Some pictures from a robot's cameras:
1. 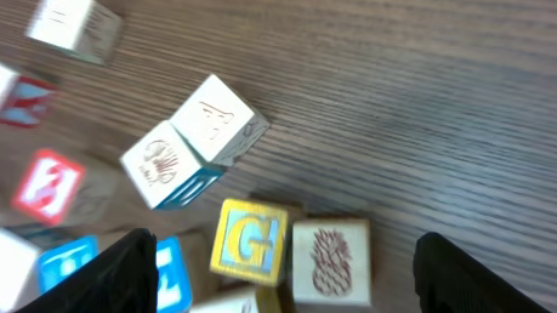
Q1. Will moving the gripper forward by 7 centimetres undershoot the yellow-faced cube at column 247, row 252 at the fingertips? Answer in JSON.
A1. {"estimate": false}

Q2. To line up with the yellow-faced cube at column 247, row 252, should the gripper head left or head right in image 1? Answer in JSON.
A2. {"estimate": "left"}

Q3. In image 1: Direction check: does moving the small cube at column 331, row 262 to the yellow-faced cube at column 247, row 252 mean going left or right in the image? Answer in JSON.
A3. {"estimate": "left"}

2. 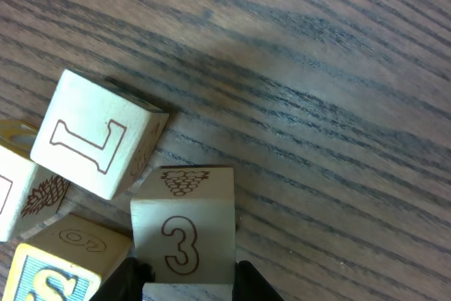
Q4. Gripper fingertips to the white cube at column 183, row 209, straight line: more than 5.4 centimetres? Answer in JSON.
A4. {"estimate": false}

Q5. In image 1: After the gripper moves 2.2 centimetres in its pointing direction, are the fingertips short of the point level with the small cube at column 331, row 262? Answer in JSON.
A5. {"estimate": true}

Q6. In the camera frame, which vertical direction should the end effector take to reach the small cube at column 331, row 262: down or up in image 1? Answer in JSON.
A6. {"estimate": "down"}

